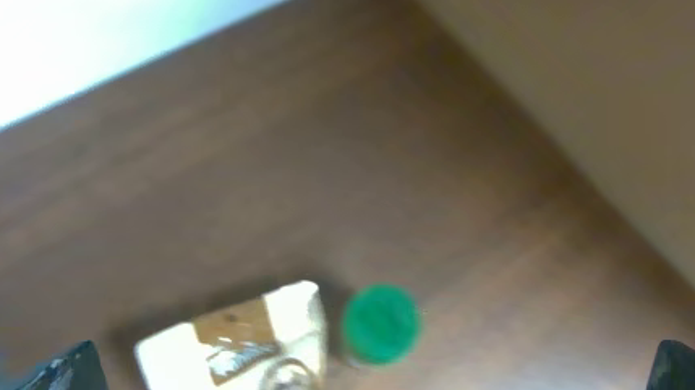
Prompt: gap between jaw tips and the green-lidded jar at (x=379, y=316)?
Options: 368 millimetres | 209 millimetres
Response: 368 millimetres

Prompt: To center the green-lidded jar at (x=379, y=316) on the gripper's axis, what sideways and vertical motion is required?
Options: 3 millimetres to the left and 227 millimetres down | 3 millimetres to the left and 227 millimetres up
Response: 3 millimetres to the left and 227 millimetres down

